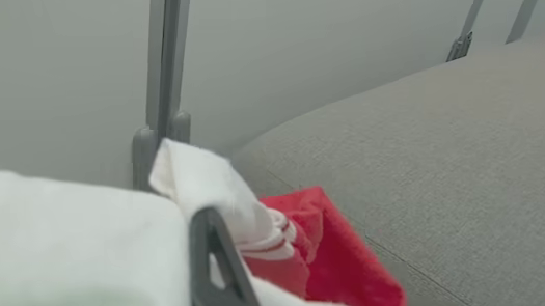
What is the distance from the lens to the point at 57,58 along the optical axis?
0.604 meters

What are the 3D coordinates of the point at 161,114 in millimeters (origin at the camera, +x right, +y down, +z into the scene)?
(-177, -61, 795)

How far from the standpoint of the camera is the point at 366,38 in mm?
1184

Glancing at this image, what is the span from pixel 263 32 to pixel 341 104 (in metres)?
0.271

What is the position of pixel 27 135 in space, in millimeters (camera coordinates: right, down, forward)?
(-312, -24, 614)

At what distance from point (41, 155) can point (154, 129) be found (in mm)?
194

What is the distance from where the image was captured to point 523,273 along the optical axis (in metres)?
0.436

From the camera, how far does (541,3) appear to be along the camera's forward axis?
144.4 cm

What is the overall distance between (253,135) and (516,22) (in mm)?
902

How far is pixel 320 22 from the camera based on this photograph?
1.016 m

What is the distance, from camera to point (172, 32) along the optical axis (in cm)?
73.6

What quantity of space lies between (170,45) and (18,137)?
0.850 ft

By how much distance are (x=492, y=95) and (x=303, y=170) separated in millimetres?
328

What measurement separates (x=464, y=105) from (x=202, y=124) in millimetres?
414

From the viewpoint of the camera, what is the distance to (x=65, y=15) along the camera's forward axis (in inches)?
23.10

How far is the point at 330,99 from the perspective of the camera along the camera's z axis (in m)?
1.192

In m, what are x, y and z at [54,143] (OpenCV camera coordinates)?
(-0.292, -0.014, 0.651)

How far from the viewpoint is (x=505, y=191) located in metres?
0.523
